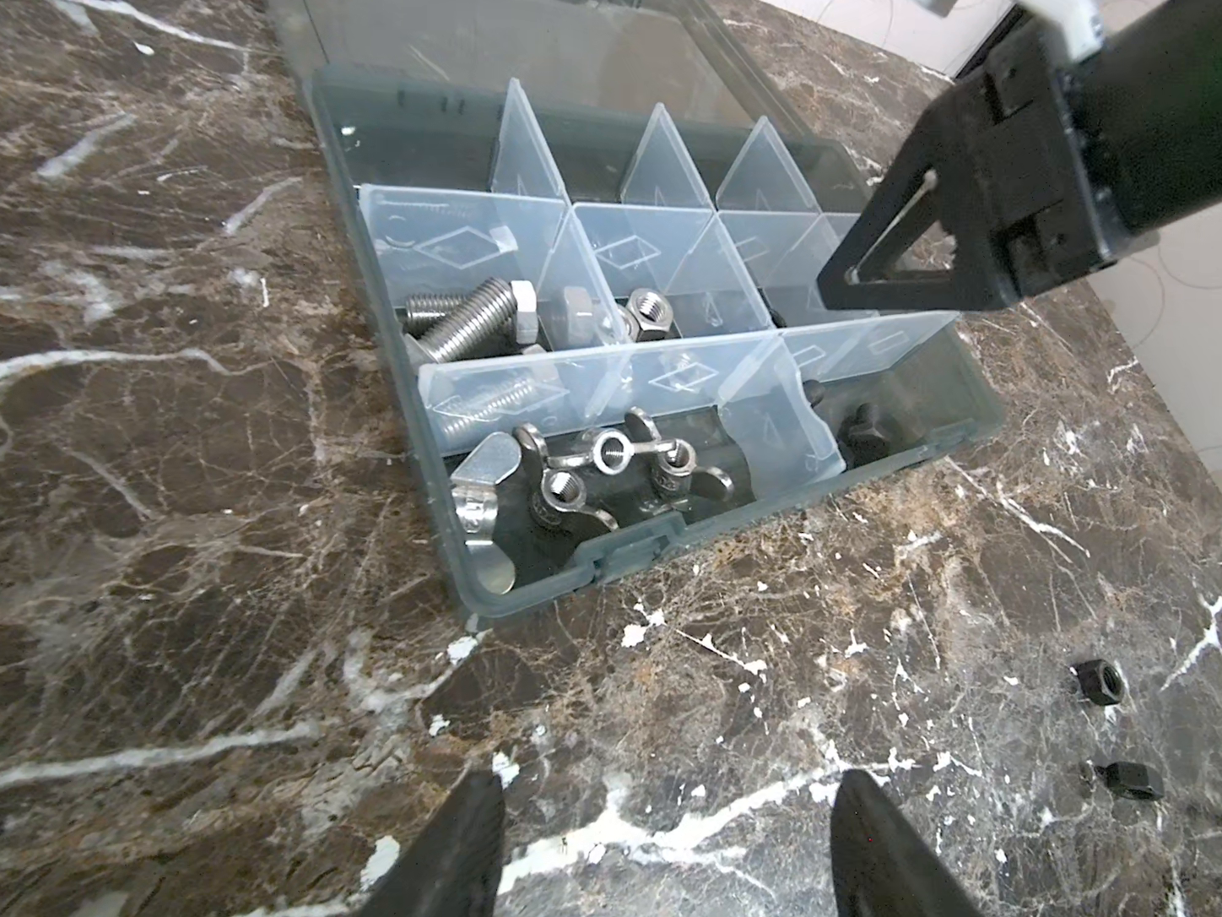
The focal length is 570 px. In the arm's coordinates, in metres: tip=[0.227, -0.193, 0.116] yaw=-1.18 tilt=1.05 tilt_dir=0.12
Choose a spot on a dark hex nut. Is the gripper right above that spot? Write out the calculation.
Dark hex nut: at (1102, 685)
Where the gripper would land: (517, 814)
Offset right in the picture: about 0.316 m
Offset up in the picture: about 0.061 m
Picture right, in the arm's axes = (cos(yaw), sin(yaw)) = (cos(-1.18), sin(-1.18)) = (0.381, -0.925)
Picture up, in the arm's axes = (-sin(yaw), cos(yaw)) = (0.925, 0.381)
Move = offset right * picture right + offset up * picture up = 0.316 * (0.381, -0.925) + 0.061 * (0.925, 0.381) = (0.177, -0.269) m
New position = tip + move = (0.227, -0.193) + (0.177, -0.269) = (0.404, -0.462) m
Length of the move = sqrt(0.177^2 + (-0.269)^2) = 0.322 m
Lined up (within 0.02 m)? 0.322 >= 0.02, so no
